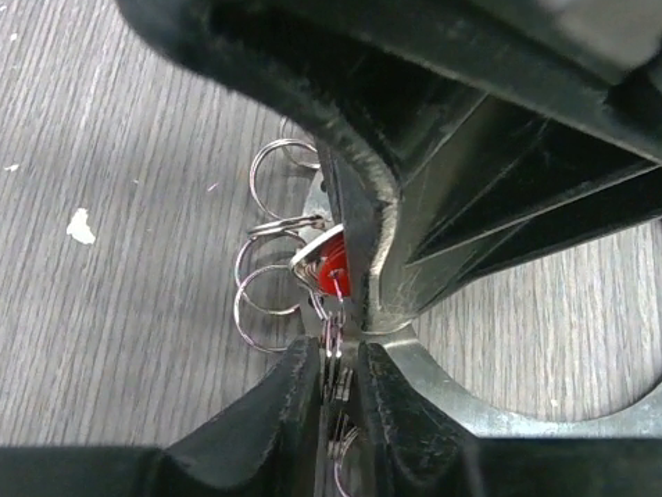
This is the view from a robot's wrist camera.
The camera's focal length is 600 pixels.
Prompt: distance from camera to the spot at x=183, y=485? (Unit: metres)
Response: 0.040 m

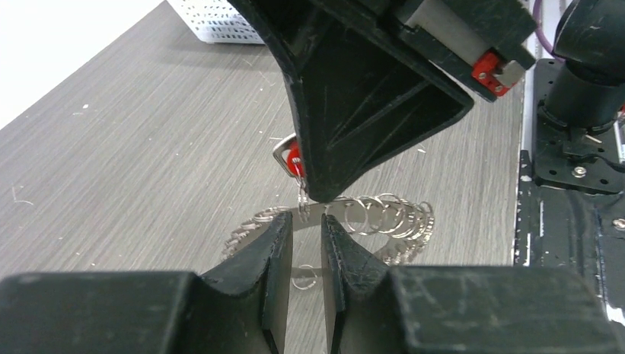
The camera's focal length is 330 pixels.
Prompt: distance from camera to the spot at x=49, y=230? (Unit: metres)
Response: 0.360 m

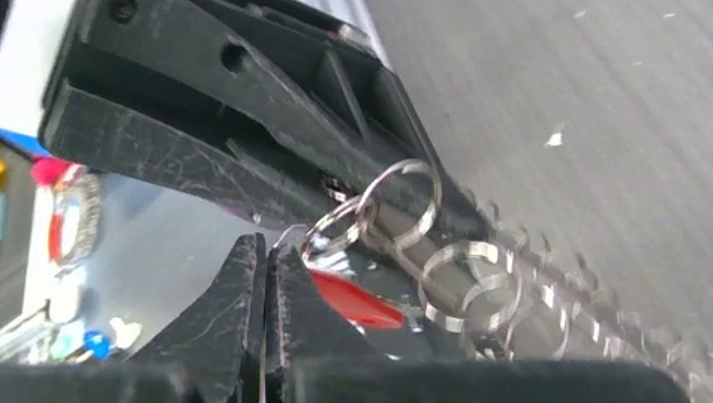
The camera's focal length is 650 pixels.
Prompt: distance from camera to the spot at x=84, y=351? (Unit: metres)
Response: 0.716 m

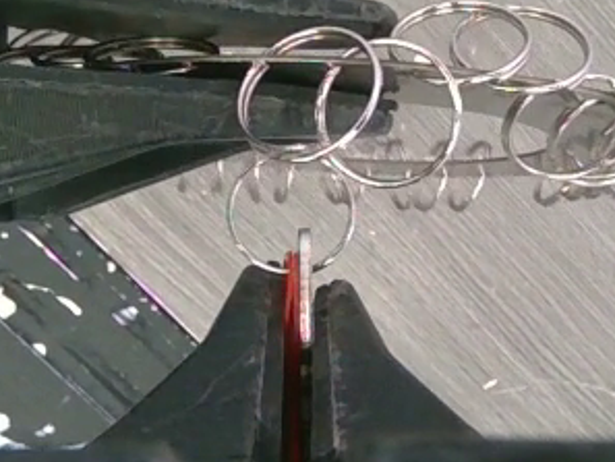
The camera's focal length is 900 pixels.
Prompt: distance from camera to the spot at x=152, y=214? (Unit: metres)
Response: 0.469 m

